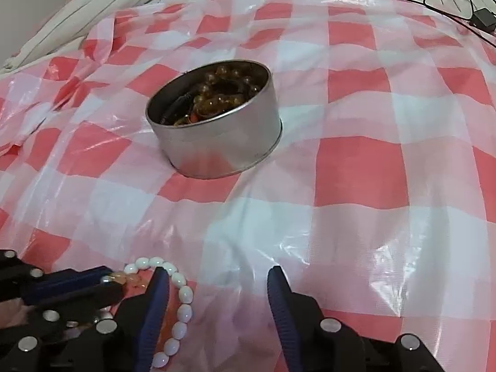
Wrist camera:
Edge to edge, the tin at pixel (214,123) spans 87 millimetres.
